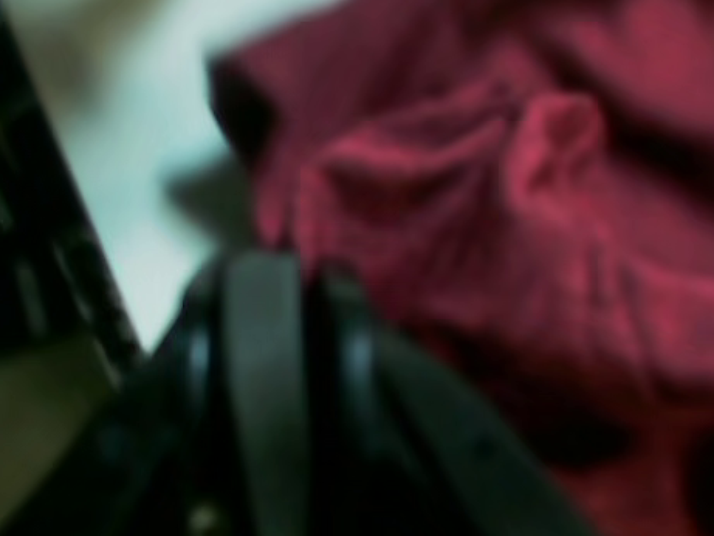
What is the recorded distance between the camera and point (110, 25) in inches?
8.75

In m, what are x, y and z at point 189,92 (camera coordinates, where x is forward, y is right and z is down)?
(0.216, -0.042, -0.043)

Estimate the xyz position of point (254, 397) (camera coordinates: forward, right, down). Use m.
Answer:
(0.097, -0.012, 0.015)

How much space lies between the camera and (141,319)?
0.203 m

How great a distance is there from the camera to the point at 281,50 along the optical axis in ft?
0.576

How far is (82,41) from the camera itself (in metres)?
0.222

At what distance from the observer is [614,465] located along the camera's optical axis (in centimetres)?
15.2

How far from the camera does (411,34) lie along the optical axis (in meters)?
0.177

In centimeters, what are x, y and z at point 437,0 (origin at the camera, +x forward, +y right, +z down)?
(17.8, 1.5, -5.2)

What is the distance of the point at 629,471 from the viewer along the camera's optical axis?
15.2cm

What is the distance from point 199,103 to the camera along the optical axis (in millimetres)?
214

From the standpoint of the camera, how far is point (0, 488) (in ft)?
3.364
